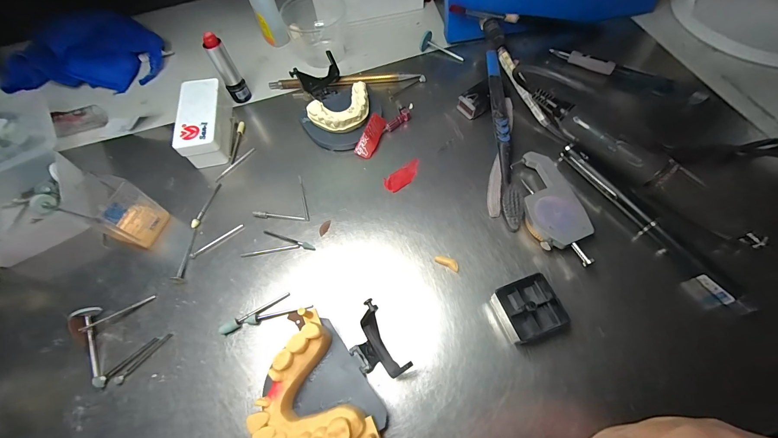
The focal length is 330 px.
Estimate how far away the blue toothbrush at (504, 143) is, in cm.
26.9
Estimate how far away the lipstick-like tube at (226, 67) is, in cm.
30.5
